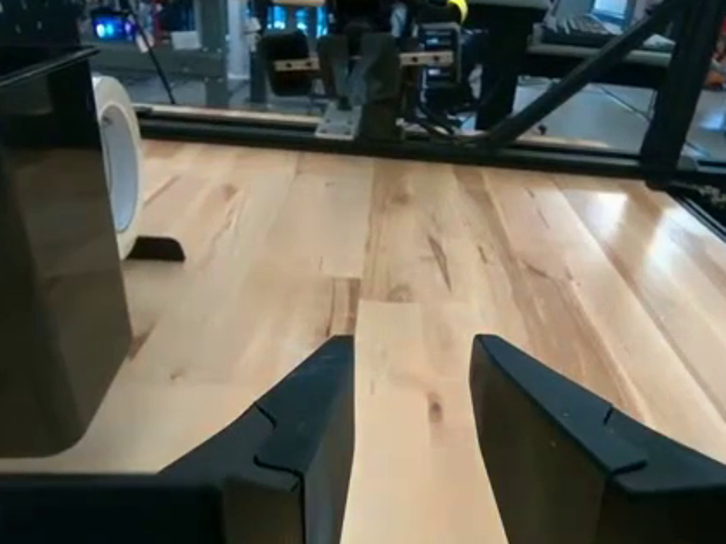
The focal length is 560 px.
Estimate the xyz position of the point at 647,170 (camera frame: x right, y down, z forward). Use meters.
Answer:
(0.350, -0.125, 0.685)

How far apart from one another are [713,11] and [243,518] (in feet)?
2.59

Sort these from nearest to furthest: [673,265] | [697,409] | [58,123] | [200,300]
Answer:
[58,123], [697,409], [200,300], [673,265]

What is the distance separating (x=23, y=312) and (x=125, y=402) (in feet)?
0.34

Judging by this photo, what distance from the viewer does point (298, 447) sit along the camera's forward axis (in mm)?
64

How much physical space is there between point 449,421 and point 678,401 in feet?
0.45

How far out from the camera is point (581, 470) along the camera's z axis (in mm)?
64

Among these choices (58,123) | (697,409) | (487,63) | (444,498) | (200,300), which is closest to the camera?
(58,123)

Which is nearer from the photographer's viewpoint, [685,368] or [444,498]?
[444,498]

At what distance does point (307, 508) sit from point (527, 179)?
60.0 centimetres

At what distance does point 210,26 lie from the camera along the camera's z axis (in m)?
2.27

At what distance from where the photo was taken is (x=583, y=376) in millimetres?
334

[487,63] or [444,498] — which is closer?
[444,498]

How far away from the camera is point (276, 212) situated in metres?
0.50

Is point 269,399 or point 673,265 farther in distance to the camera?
point 673,265

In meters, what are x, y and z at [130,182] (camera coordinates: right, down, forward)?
(-0.154, -0.059, 0.373)

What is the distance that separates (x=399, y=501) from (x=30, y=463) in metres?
0.17

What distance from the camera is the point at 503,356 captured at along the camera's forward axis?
0.309 feet

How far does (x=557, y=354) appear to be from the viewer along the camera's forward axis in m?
0.35

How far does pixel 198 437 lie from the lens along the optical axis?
10.85 inches

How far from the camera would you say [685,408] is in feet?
1.04

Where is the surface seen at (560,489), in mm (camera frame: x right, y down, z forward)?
(25, 27, 70)

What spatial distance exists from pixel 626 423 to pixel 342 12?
487mm
